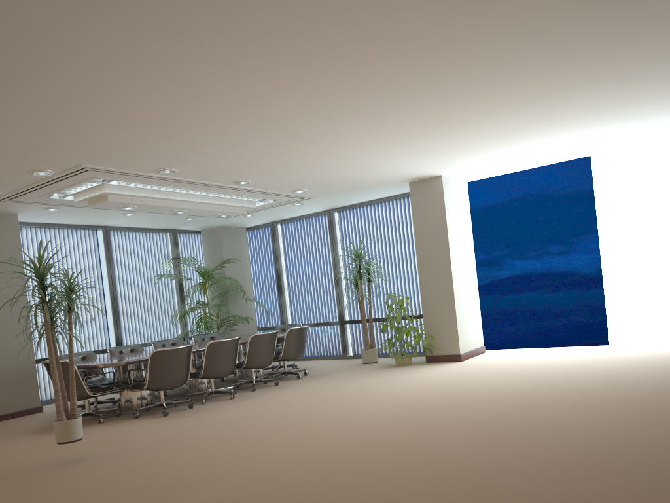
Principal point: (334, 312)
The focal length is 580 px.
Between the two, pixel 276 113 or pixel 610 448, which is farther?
pixel 276 113

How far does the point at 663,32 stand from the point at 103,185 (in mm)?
6365

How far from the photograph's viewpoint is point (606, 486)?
10.8 feet

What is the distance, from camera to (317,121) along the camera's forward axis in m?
5.85

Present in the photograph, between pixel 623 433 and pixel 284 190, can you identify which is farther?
pixel 284 190

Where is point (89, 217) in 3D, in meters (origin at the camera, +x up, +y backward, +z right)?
(1.60, -9.73, -4.13)

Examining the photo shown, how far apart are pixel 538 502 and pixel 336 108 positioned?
13.0 feet

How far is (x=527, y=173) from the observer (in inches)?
1336

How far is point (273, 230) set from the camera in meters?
12.5

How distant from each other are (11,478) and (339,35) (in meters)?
4.48

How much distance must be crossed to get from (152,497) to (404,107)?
421 cm

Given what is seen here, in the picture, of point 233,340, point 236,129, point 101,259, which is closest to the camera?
point 236,129

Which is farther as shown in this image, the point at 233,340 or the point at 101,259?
the point at 101,259

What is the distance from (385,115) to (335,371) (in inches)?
198

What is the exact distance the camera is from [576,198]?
109 ft

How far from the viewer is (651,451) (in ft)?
12.6

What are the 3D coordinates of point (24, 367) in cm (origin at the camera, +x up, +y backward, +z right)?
(-82, -867, -467)

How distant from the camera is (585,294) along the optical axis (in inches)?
1312

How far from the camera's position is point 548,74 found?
5209 mm

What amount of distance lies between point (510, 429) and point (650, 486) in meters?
1.60

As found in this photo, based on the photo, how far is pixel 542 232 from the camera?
33849 millimetres

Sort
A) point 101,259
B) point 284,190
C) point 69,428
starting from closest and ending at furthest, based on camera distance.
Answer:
point 69,428 → point 284,190 → point 101,259

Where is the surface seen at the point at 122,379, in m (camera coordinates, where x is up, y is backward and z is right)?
(-0.91, -7.93, -2.93)
